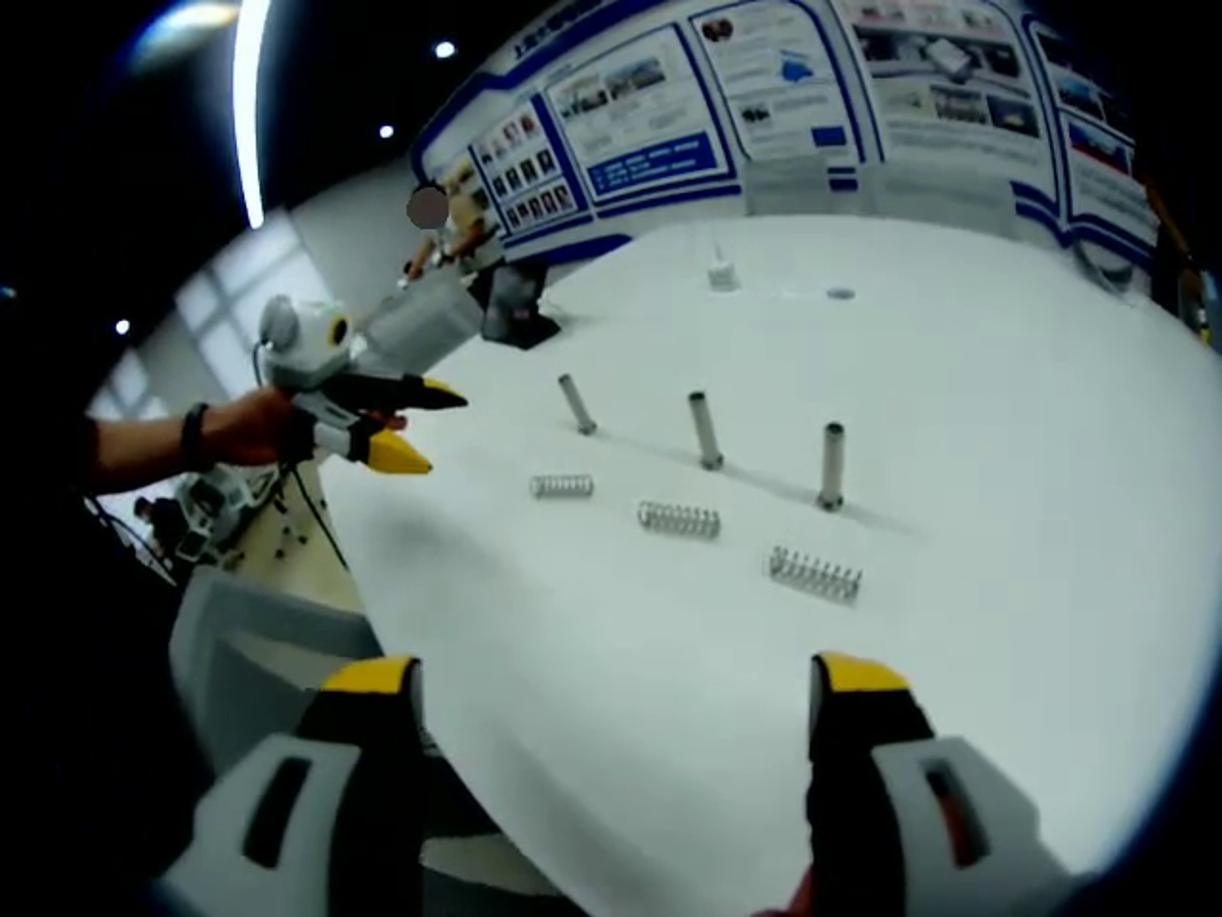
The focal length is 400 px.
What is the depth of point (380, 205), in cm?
313.8
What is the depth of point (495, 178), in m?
2.73
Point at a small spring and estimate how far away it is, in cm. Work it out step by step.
Pixel: (659, 516)
Endpoints: (637, 515), (719, 524)
Apparent span = √((719 − 637)² + (524 − 515)²) = 82 px
Actual span ≈ 5.4 cm
Depth = focal length × actual span / apparent span = 400 × 5.4 / 82 = 26.3 cm
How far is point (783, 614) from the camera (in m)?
0.18
